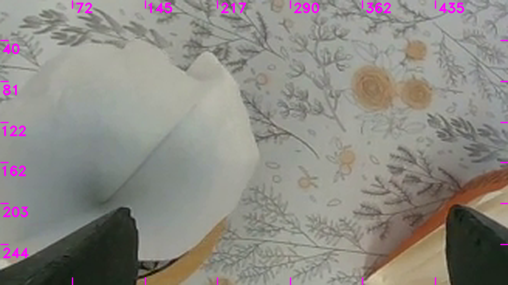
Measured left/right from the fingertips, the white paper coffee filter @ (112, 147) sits 8.4 centimeters to the left.
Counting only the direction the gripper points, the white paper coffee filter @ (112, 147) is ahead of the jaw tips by 10.2 centimeters.
